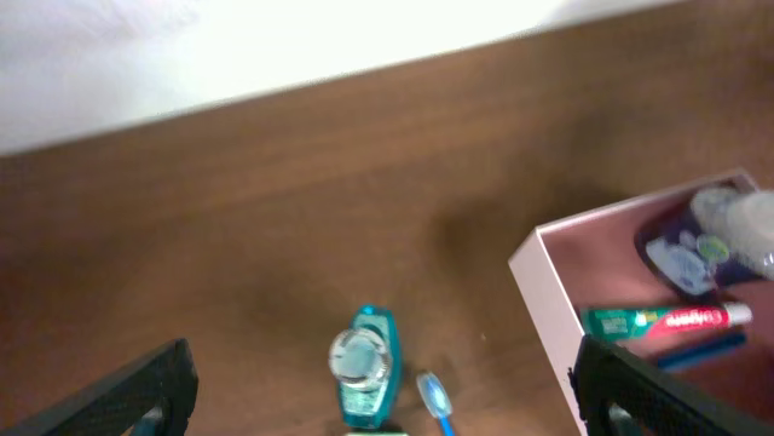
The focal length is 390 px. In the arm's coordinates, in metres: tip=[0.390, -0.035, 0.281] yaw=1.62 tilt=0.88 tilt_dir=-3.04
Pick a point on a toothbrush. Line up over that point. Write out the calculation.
Toothbrush: pixel (428, 383)
Spot straight below the gripper: (405, 385)
Offset right in the image ≈ 0.021 m
Offset up in the image ≈ 0.001 m
Image right, in the arm's axes = (cos(yaw), sin(yaw)) = (cos(1.62), sin(1.62)) = (-0.049, 0.999)
Image up, in the arm's axes = (-sin(yaw), cos(yaw)) = (-0.999, -0.049)
Move = offset right × image right + offset up × image up = 0.021 × (-0.049, 0.999) + 0.001 × (-0.999, -0.049) = (-0.002, 0.021) m
Target = tip + move = (0.390, -0.035) + (-0.002, 0.021) = (0.388, -0.014) m
Length of the move = √((-0.002)² + 0.021²) = 0.021 m
Lined up before moving (within 0.02 m)? 0.021 ≥ 0.02, so no
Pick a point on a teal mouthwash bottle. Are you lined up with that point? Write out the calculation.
Teal mouthwash bottle: pixel (364, 359)
Spot straight below the gripper: (405, 385)
Offset right in the image ≈ -0.019 m
Offset up in the image ≈ 0.009 m
Image right, in the arm's axes = (cos(yaw), sin(yaw)) = (cos(1.62), sin(1.62)) = (-0.049, 0.999)
Image up, in the arm's axes = (-sin(yaw), cos(yaw)) = (-0.999, -0.049)
Move = offset right × image right + offset up × image up = -0.019 × (-0.049, 0.999) + 0.009 × (-0.999, -0.049) = (-0.008, -0.019) m
Target = tip + move = (0.390, -0.035) + (-0.008, -0.019) = (0.382, -0.054) m
Length of the move = √((-0.008)² + (-0.019)²) = 0.021 m
Lined up (within 0.02 m)? 0.021 ≥ 0.02, so no
